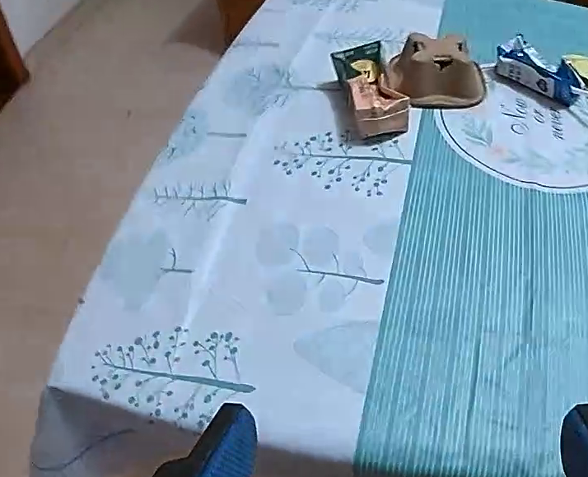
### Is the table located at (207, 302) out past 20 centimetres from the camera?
Yes

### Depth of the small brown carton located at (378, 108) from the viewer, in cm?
Around 43.2 centimetres.

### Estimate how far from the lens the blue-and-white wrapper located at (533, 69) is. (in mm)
Approximately 463 millimetres.

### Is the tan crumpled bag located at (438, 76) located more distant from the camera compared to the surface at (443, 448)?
Yes

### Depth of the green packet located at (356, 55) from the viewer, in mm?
It's 490 millimetres away.

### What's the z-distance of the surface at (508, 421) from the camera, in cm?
28.8 centimetres or so.

